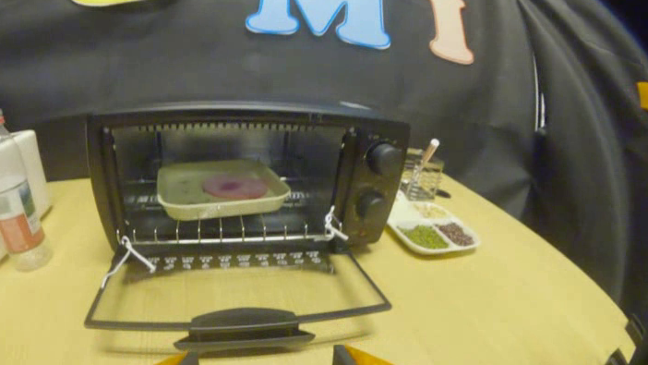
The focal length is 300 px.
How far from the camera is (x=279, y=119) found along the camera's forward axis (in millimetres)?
279

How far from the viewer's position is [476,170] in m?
0.89

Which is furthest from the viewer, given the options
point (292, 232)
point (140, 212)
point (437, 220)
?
point (437, 220)

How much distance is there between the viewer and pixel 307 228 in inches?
14.91

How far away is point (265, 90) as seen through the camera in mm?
599

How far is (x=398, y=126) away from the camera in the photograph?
0.33 meters

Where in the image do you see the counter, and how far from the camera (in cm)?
(497, 311), 30.7 cm

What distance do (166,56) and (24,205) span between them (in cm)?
42.5

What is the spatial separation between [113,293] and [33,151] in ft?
1.11

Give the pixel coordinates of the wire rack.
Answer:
[229,233]

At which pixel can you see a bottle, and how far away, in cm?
(12, 196), 19.9 cm

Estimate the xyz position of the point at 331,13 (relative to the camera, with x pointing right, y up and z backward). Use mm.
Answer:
(46, 455, -596)

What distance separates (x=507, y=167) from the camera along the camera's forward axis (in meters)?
0.86

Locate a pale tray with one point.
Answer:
(220, 189)

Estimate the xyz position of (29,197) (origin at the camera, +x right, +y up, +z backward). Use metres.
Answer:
(-0.356, -0.002, -0.228)

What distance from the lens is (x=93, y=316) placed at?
0.20m

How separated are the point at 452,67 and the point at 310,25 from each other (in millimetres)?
445

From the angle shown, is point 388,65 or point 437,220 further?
point 388,65

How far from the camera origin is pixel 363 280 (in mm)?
345

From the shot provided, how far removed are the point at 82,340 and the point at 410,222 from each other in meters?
0.49

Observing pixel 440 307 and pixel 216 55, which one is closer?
pixel 440 307
